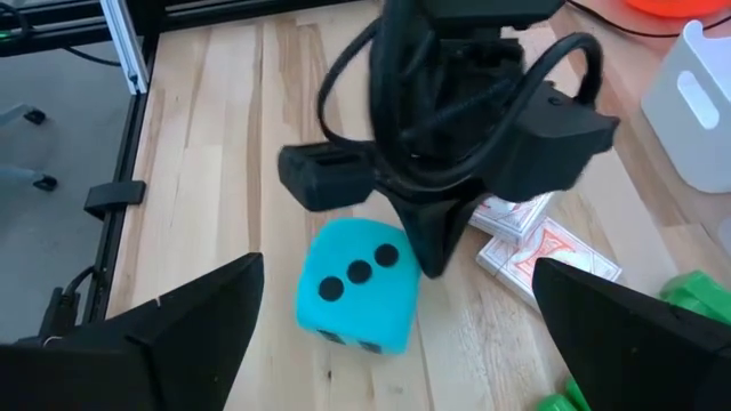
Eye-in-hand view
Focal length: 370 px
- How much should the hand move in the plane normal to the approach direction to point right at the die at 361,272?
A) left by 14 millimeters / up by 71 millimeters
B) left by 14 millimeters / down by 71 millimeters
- B
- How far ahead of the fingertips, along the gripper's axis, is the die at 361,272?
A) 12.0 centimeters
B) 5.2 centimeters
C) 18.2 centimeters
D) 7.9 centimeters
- A
